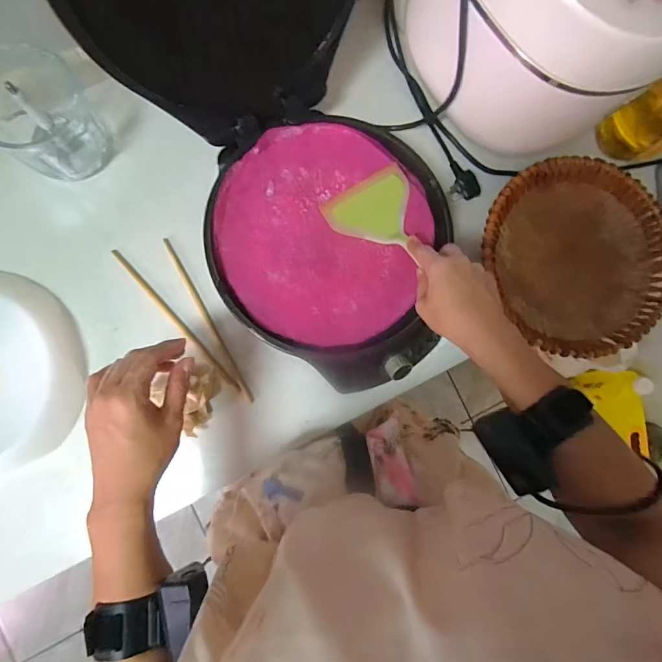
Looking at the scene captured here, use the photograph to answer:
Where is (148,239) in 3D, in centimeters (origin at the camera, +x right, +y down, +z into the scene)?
(-25.8, -12.9, 57.3)

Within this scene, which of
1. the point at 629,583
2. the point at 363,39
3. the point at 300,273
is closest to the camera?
the point at 629,583

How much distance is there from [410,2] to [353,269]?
1.122 ft

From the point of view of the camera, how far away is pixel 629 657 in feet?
0.577

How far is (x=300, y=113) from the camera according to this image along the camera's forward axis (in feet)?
1.614

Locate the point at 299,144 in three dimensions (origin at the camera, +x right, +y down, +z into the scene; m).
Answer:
(-0.038, -0.229, 0.496)

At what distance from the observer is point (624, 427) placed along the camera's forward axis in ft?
3.769

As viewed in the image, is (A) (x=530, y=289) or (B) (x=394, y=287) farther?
(A) (x=530, y=289)

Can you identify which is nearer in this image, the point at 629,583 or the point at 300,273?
the point at 629,583

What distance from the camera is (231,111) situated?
0.463 m

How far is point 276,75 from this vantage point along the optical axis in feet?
1.488

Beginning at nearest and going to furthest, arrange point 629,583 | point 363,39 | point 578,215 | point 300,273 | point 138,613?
point 629,583 < point 138,613 < point 300,273 < point 578,215 < point 363,39

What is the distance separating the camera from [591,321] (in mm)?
549

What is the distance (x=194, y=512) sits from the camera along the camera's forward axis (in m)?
0.509

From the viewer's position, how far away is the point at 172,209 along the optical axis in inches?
22.98

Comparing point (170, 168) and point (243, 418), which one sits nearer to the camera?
point (243, 418)

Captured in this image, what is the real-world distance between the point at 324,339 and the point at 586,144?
0.489m

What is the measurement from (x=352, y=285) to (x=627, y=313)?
0.374 m

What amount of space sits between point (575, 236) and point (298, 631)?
0.571 metres

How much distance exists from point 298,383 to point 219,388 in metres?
0.100

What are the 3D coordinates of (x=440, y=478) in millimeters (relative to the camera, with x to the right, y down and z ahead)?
(113, 152, 418)

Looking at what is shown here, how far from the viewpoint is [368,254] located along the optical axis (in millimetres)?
497

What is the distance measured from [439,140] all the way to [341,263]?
0.245 m
